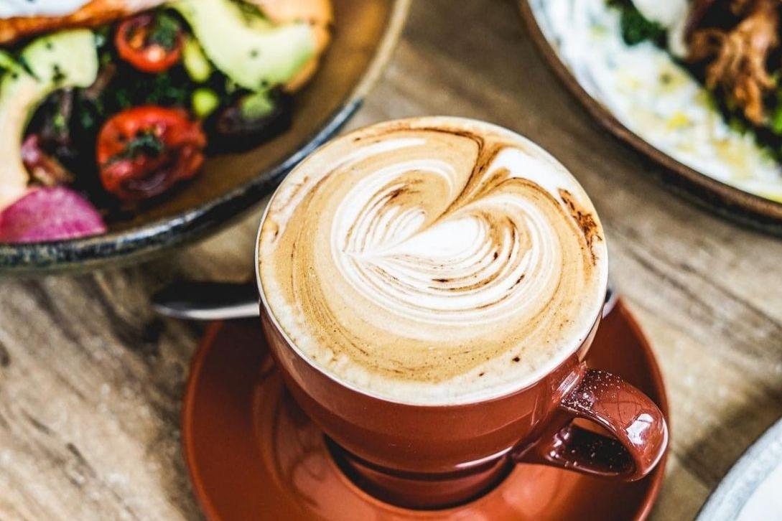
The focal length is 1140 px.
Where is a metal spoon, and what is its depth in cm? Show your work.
Pixel: (236, 299)
Opposite edges: (151, 299), (615, 299)
Size in pixels = 615 - 151 = 464 px
True size ≈ 14.6 cm
Depth = focal length × true size / size in pixels = 1140 × 14.6 / 464 = 35.9 cm
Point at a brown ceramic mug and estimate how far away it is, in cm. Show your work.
Pixel: (475, 427)
Opposite edges: (300, 405), (666, 440)
Size in pixels = √((666 - 300)² + (440 - 405)²) = 368 px
True size ≈ 9.3 cm
Depth = focal length × true size / size in pixels = 1140 × 9.3 / 368 = 28.8 cm
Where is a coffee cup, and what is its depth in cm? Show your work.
Pixel: (447, 314)
Opposite edges: (315, 151), (622, 479)
Size in pixels = √((622 - 315)² + (479 - 151)²) = 449 px
True size ≈ 11.5 cm
Depth = focal length × true size / size in pixels = 1140 × 11.5 / 449 = 29.2 cm
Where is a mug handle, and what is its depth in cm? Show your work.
Pixel: (610, 415)
Opposite edges: (515, 451), (665, 423)
Size in pixels = √((665 - 515)² + (451 - 423)²) = 153 px
True size ≈ 3.9 cm
Depth = focal length × true size / size in pixels = 1140 × 3.9 / 153 = 29.1 cm
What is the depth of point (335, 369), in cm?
27.4
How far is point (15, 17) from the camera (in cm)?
39.6
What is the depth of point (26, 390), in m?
0.37
